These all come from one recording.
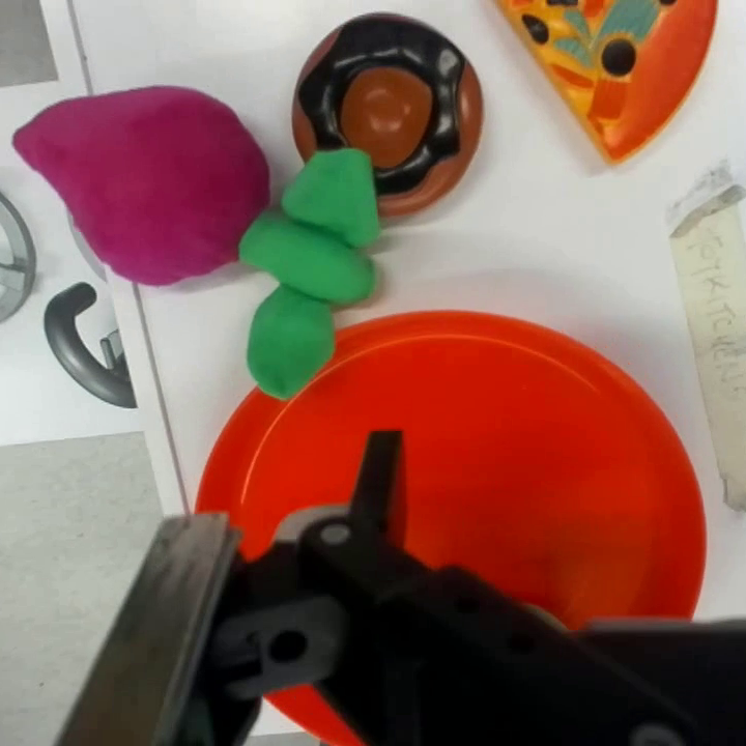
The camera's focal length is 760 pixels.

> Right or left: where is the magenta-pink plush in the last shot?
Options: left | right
left
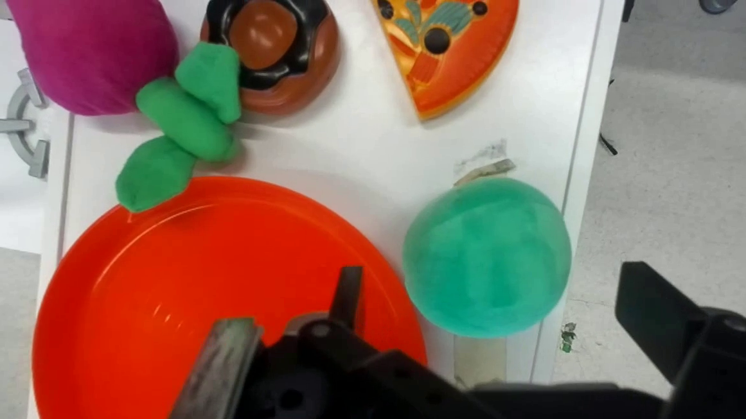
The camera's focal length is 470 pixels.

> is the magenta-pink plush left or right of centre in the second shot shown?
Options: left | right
left
